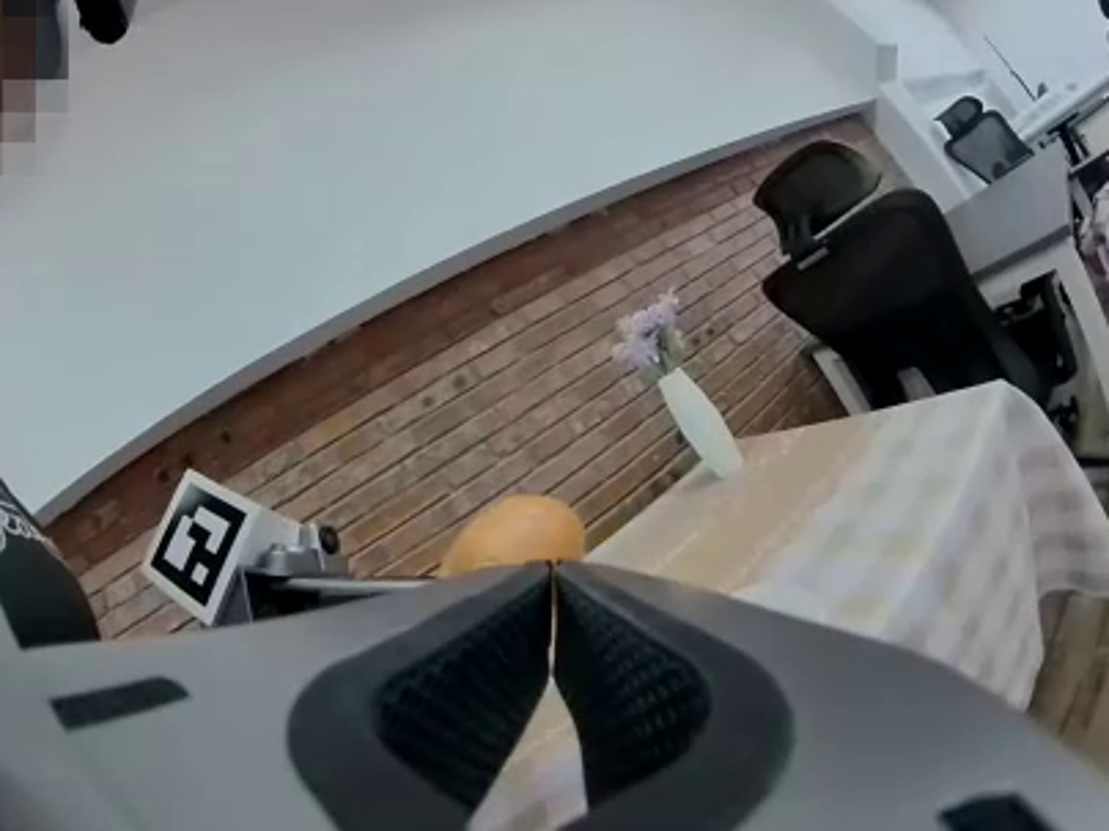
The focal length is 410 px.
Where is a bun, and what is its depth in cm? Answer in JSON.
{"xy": [509, 538], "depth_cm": 19.2}
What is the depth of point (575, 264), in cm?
111.5
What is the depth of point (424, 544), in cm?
84.0
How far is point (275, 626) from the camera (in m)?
0.063
